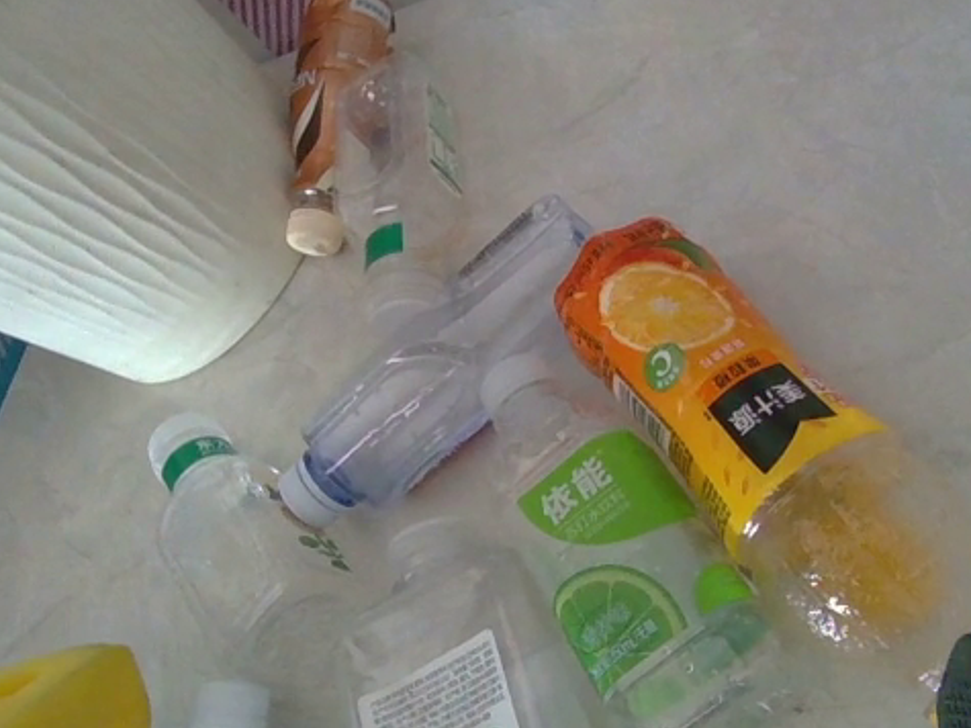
Question: With the camera turning leftward, would whatever is at the centre of the current view leave the shot earlier or later than the brown bottle seen at 332,91?
Answer: earlier

Question: If this image were rotated 180 degrees, which side of the brown bottle seen at 332,91 would the gripper be on, right or left?
Answer: left

Question: Were the photo printed and hung upside down on a wall, which of the orange bottle seen at 745,418 or the green-label bottle seen at 612,561 would be seen nearer the floor?
Answer: the orange bottle

Question: To crop the orange bottle seen at 745,418 out of the photo while keeping the green-label bottle seen at 612,561, which edge should you trim from: top or bottom?
Answer: top

